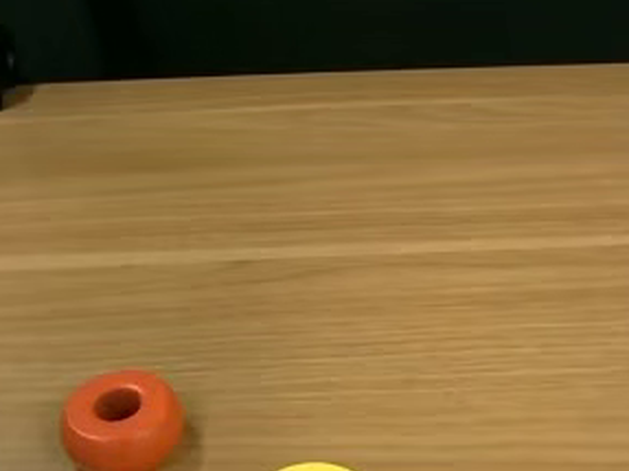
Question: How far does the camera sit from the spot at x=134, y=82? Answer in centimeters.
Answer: 61.0 cm.

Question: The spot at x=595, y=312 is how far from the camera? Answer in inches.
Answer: 14.5 in.

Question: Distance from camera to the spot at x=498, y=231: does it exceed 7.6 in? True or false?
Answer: True.

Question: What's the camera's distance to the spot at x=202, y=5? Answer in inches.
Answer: 25.8 in.

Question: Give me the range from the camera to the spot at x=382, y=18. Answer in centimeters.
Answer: 65.7 cm.

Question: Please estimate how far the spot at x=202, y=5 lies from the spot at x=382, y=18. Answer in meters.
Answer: 0.135 m.

